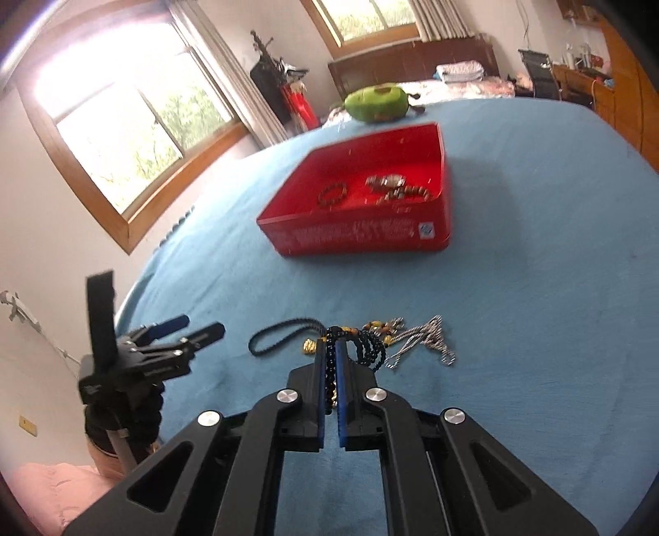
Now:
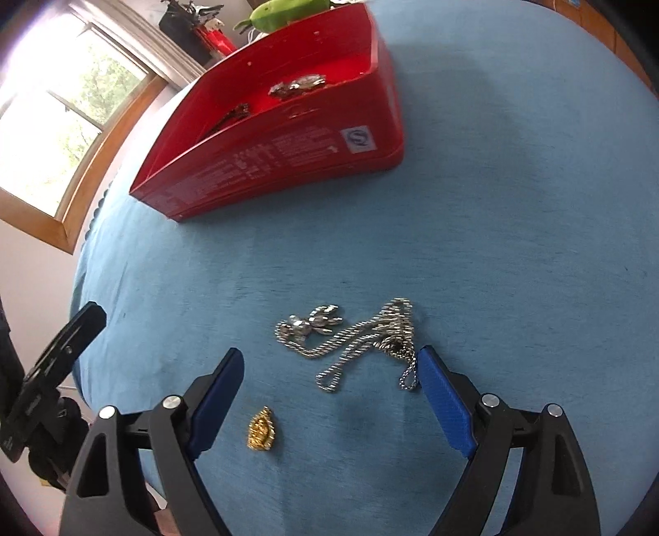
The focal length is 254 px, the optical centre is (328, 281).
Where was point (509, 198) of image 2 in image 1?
[505, 270]
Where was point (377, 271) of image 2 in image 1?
[427, 303]
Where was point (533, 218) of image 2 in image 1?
[518, 281]
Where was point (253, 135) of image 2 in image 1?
[370, 215]
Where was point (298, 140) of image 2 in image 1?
[394, 225]
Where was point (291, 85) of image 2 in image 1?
[382, 181]
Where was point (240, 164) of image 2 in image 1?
[354, 230]
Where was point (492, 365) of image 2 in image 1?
[486, 355]
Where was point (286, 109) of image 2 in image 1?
[393, 207]
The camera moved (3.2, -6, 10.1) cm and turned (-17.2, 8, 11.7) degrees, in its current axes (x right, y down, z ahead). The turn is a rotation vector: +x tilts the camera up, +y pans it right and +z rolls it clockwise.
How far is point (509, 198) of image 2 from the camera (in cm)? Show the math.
In image 1: (505, 270)
Lens distortion: too large to triangulate
Depth ≈ 11.4 cm
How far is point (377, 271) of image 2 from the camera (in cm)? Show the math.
In image 1: (427, 303)
Lens distortion: small
Corrected for the turn = (427, 303) rotated by (17.2, -8, -11.7) degrees = (385, 210)
Parallax in y = 210 − 271 = -61 px
Pixels from centre = 210 − 281 = -71 px
Depth = (focal length × move down − pixels from centre × move ahead) / parallax = (254 × (-6) − (-71) × 10.1) / (-61) = (-1524 − (-717.1)) / (-61) = -806.9 / (-61) = 13.2 cm
